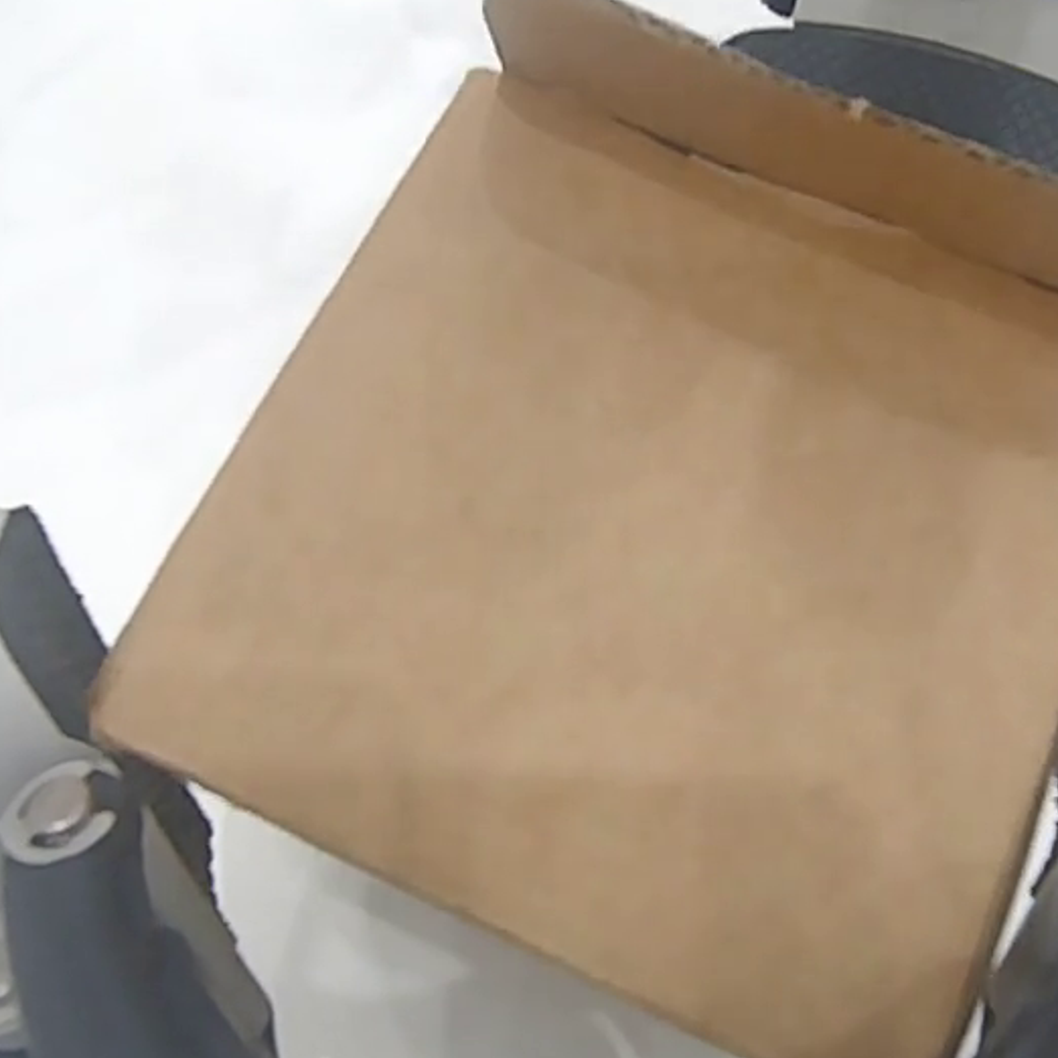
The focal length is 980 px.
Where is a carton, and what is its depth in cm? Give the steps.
Location: (645, 550)
Edge pixels: (503, 928), (830, 96)
Size in pixels = sqrt((830 - 503)^2 + (928 - 96)^2) = 894 px
Actual size ≈ 8.3 cm
Depth = focal length * actual size / size in pixels = 980 * 8.3 / 894 = 9.1 cm
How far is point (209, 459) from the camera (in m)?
0.192
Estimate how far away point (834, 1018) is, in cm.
8.5
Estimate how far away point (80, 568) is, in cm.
17.9
